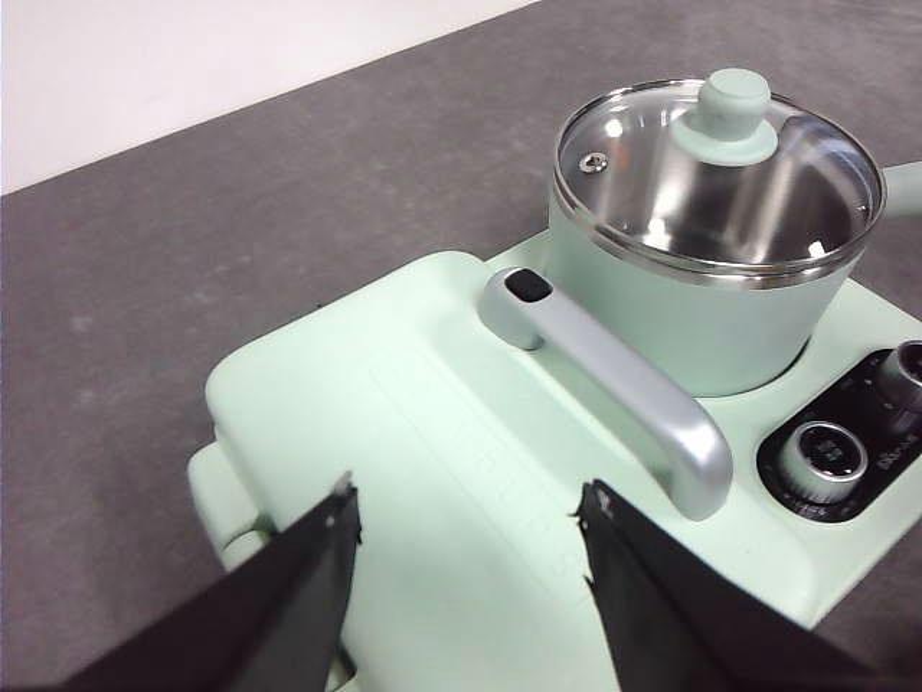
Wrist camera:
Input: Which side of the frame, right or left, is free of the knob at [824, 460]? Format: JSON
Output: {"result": "left"}
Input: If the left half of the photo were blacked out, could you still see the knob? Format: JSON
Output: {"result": "yes"}
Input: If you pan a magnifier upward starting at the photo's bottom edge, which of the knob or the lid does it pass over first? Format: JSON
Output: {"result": "the knob"}
